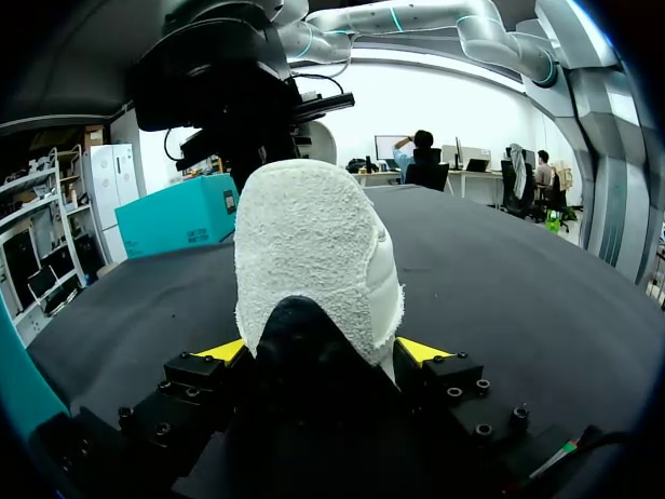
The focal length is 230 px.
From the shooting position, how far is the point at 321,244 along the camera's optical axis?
3.20 inches

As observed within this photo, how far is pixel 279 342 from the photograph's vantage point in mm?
70

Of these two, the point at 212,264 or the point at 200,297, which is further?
the point at 212,264

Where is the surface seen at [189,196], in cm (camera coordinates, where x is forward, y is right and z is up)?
(37.5, -27.8, 10.7)

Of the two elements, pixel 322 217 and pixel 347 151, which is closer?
pixel 322 217

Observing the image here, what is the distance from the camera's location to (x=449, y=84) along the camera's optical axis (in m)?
2.56

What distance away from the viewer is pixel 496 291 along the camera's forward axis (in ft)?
0.57

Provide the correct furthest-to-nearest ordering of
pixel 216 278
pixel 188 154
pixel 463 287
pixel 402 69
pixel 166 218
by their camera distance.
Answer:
pixel 402 69 → pixel 166 218 → pixel 216 278 → pixel 463 287 → pixel 188 154

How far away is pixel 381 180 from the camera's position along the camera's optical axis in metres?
2.69

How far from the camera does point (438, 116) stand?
2767 millimetres

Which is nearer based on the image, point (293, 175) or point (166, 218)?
point (293, 175)

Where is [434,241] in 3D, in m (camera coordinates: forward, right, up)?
(0.308, 0.148, 0.012)

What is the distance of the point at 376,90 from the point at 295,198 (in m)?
3.49

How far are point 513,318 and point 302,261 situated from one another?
0.565 ft

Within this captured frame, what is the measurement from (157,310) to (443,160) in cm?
364.6

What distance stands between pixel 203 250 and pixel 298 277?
38.4 centimetres

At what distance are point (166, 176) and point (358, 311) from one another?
13.225 feet

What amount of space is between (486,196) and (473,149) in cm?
87.8

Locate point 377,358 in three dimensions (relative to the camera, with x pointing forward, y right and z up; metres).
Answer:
(0.083, 0.018, -0.043)

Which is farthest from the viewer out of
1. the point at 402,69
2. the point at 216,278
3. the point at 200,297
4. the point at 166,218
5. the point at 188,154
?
the point at 402,69

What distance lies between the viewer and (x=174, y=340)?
5.95 inches

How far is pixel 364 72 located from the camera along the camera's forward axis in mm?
2563

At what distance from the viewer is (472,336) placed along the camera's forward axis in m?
0.13
